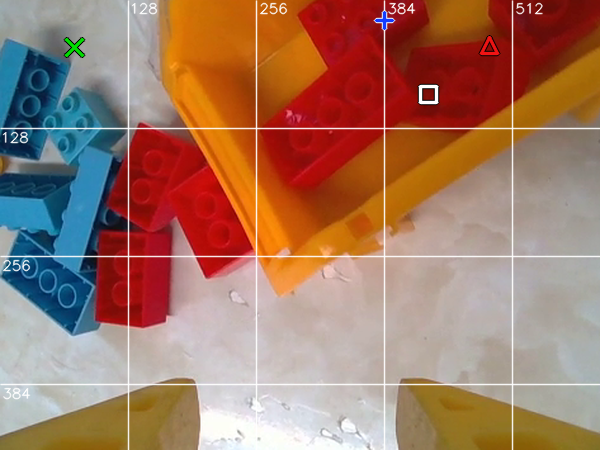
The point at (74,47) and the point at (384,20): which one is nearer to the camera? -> the point at (384,20)
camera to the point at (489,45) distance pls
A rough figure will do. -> 18 centimetres
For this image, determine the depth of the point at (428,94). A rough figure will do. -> 21 centimetres
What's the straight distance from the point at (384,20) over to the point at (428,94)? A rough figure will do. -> 4 centimetres
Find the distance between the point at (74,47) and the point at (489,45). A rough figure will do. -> 24 centimetres
